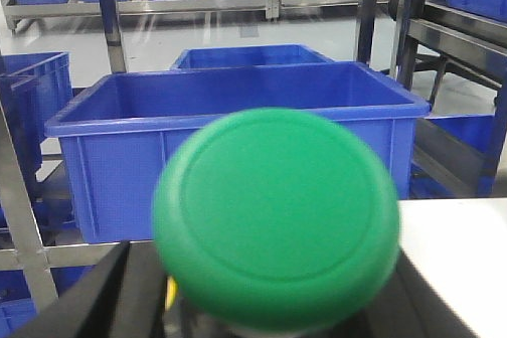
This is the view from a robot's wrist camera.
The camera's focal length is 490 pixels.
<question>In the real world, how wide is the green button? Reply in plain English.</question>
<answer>The true width of the green button is 40 millimetres.</answer>
